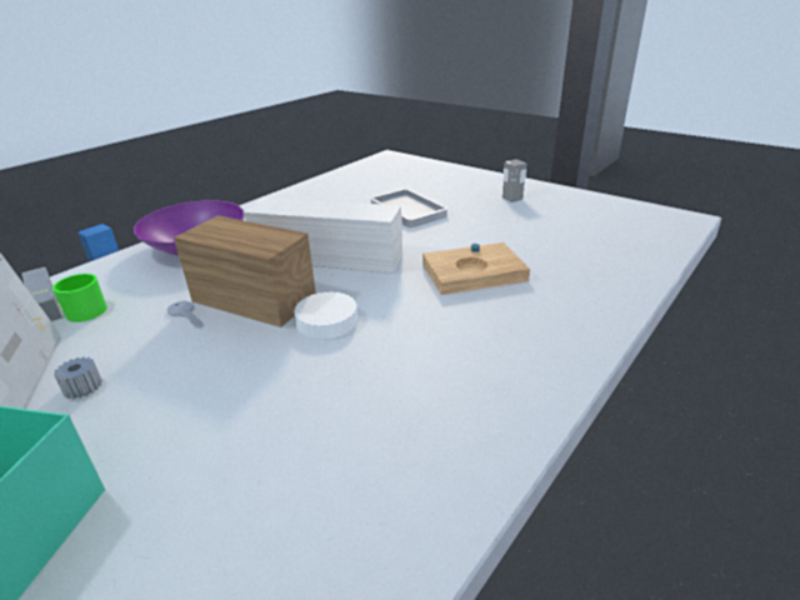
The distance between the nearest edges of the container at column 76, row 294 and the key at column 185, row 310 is 2.6in.
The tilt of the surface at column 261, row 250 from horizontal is 1 degree.
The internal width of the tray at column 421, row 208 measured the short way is 2.3in.
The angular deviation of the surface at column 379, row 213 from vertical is 90 degrees.
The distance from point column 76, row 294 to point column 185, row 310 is 3.9in.
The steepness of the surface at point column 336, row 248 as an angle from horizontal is 90 degrees.
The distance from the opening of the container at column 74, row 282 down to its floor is 1.3in.
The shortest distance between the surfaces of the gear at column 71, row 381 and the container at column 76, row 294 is 3.8in.
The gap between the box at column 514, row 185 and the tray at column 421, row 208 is 4.0in.
